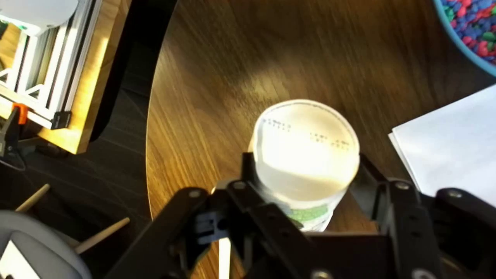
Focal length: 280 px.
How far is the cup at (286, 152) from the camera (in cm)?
14.7
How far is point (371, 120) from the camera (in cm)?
26.2
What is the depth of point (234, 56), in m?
0.279
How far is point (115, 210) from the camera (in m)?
1.618
